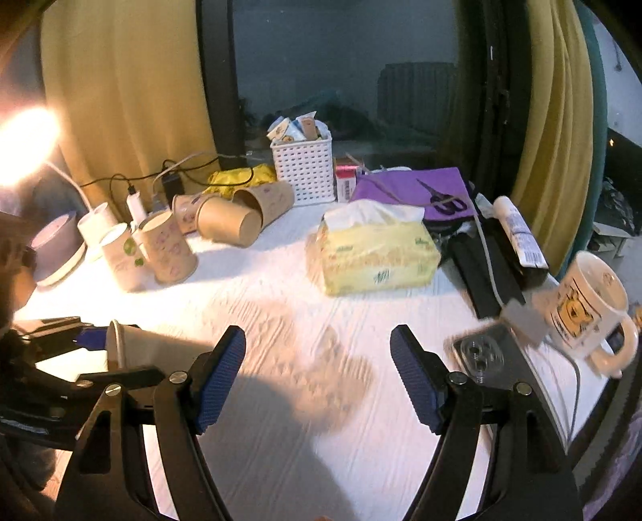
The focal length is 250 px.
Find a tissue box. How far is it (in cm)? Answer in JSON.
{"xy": [371, 257], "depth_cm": 23.1}
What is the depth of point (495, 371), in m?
0.156
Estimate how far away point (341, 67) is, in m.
0.470
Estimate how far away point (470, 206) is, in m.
0.321
